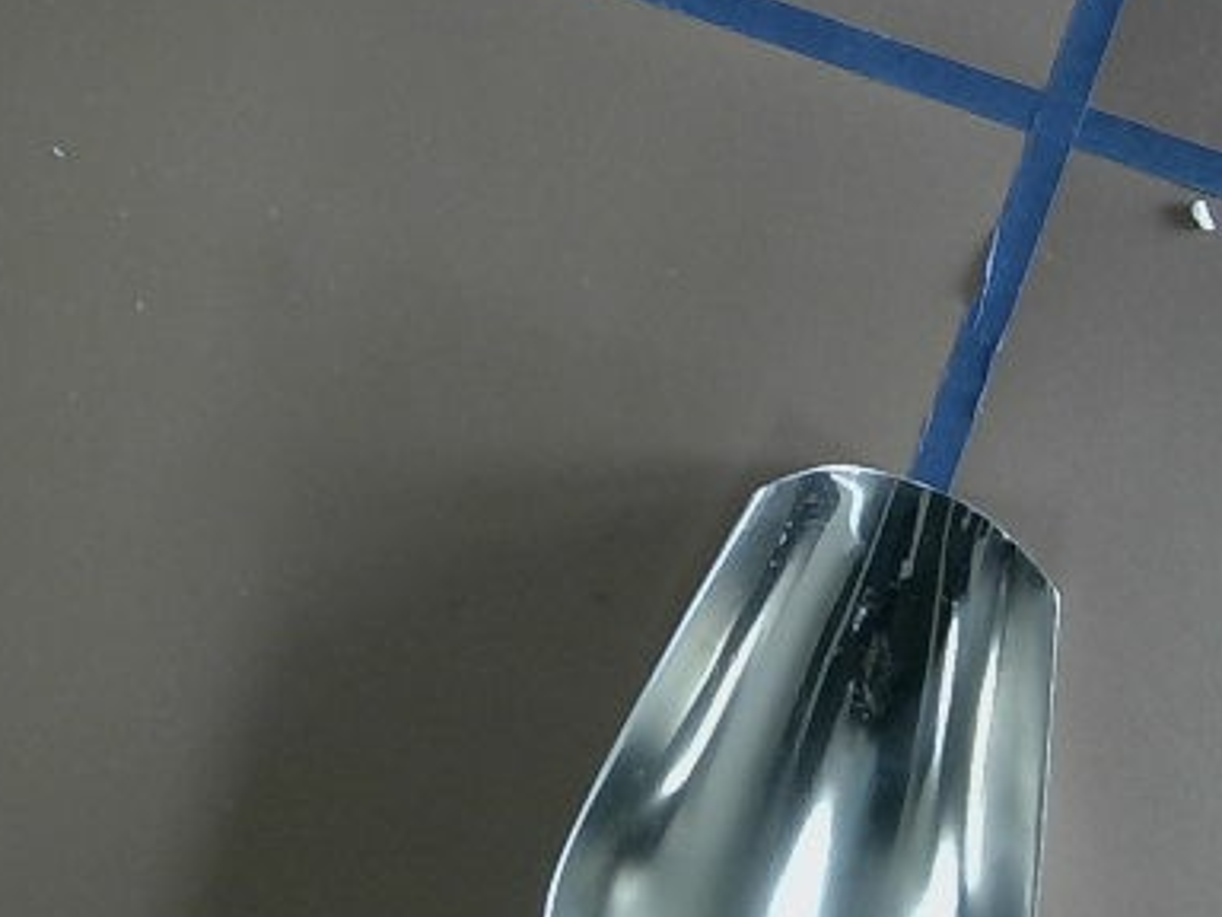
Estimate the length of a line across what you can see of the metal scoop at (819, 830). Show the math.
Actual size ≈ 9.8 cm
Opposite edges: (585, 801), (1037, 858)
Size in pixels = √((1037 - 585)² + (858 - 801)²) = 456 px
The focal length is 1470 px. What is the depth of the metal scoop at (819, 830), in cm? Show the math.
Depth = focal length × actual size / size in pixels = 1470 × 9.8 / 456 = 31.6 cm
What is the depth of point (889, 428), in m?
0.34
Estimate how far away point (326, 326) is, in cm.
34.1
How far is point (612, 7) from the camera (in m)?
0.34
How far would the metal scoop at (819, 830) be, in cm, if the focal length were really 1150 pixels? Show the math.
Depth = focal length × actual size / size in pixels = 1150 × 9.8 / 456 = 24.7 cm
